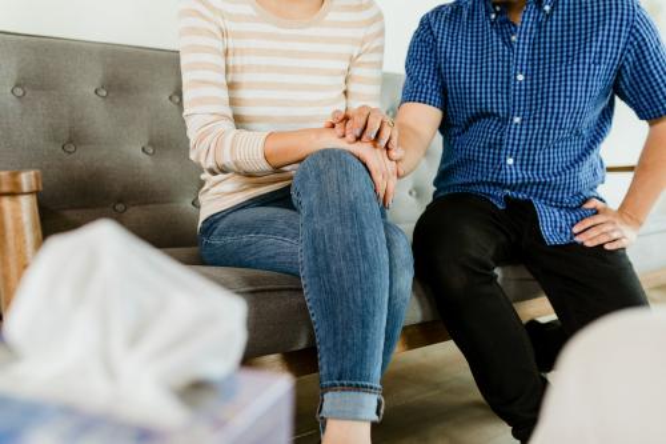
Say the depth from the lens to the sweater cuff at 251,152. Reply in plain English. The distance from the camera to the sweater cuff at 251,152 comes out to 8.1 feet.
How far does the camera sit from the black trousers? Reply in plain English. From the viewpoint of this photo, the black trousers are 8.1 feet away.
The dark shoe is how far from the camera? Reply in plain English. Seen from the camera, the dark shoe lies at a depth of 9.3 feet.
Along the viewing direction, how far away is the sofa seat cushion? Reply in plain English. The camera is separated from the sofa seat cushion by 7.7 feet.
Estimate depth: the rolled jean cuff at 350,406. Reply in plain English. The depth of the rolled jean cuff at 350,406 is 6.6 feet.
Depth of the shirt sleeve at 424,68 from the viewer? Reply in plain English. Seen from the camera, the shirt sleeve at 424,68 lies at a depth of 9.5 feet.
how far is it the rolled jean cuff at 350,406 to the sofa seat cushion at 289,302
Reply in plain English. distance from the rolled jean cuff at 350,406 to the sofa seat cushion at 289,302 is roughly 1.3 feet
